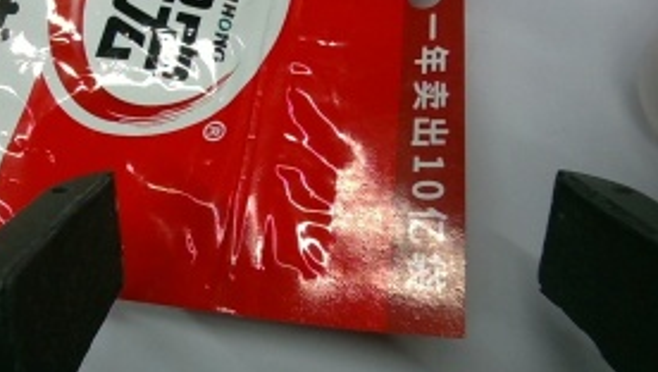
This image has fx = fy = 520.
The packet at (201, 91) appears at a camera distance of 12.1 cm.
The distance between the lens and pixel (98, 194) is 7.8 cm.
Between pixel (373, 339) and pixel (594, 82), the one that comes first in depth is pixel (373, 339).
Relative to the camera, pixel (601, 165) sits at a depth of 12.6 cm.
The camera sees pixel (303, 175) at a depth of 11.1 cm.
Relative to the camera, pixel (485, 232) sits at a depth of 11.7 cm.
Pixel (103, 25) sits 12.7 cm from the camera.
A string stretched from pixel (373, 339) to the packet at (201, 91) would measure 6.8 cm.
